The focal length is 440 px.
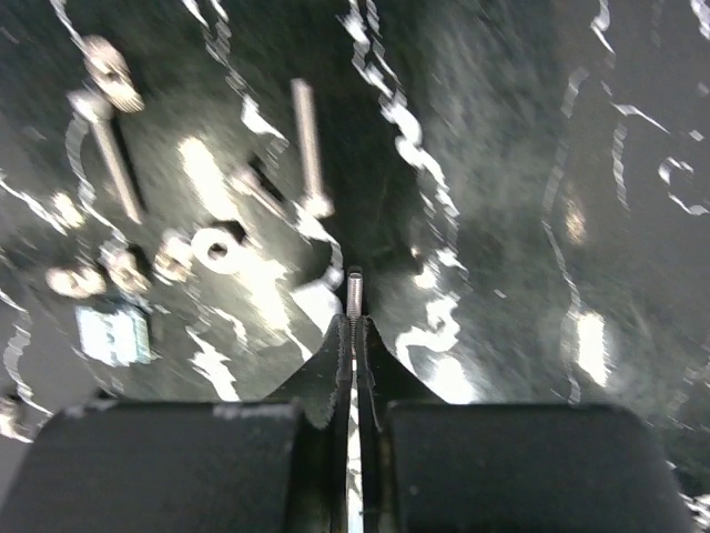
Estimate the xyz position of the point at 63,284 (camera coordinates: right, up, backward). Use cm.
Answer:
(-9.4, -0.4, -13.7)

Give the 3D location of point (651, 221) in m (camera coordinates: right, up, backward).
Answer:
(0.094, 0.016, -0.138)

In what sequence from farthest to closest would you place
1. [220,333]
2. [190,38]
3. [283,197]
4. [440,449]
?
[220,333], [283,197], [190,38], [440,449]

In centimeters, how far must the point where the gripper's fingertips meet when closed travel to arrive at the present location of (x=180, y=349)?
6.3

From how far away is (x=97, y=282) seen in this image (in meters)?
0.137

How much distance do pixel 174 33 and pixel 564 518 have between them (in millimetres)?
126

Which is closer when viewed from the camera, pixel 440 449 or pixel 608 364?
pixel 440 449

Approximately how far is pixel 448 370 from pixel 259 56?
0.401 ft

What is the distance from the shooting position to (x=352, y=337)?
0.127m

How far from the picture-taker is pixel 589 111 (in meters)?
0.121

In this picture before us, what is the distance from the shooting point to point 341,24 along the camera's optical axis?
0.109 m

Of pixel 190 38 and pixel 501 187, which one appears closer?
pixel 190 38

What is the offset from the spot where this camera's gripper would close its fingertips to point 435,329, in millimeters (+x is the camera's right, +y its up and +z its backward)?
(29, -1, -6)

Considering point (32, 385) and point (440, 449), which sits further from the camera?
point (32, 385)

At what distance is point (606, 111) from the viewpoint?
0.398 ft

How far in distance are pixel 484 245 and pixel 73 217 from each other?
0.127m

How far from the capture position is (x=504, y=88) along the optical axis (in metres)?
0.117

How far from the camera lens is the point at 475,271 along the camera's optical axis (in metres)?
0.144

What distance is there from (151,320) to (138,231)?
33mm

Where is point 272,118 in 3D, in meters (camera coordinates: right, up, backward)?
(-0.024, 0.042, -0.119)

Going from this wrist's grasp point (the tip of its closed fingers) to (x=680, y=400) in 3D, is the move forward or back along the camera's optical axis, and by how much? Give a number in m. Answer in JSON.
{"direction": "forward", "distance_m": 0.028}

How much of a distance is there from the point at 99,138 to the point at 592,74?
0.135 metres

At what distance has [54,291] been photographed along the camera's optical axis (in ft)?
0.466

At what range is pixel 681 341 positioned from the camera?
6.37 inches

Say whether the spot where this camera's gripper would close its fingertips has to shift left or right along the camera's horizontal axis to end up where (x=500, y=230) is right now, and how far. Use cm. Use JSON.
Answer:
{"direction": "right", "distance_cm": 4.7}

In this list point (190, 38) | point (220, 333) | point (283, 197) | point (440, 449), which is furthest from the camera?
point (220, 333)

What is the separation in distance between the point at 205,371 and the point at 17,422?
0.081m
